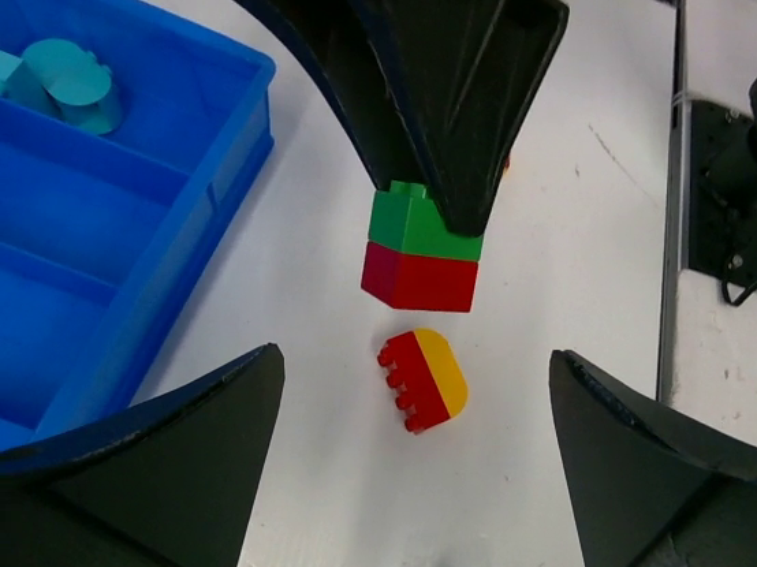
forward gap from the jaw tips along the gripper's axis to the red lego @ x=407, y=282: 4 centimetres.
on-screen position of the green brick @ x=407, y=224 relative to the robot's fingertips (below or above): Above.
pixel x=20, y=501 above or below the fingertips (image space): Below.
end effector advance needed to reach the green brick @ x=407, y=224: 5 centimetres.
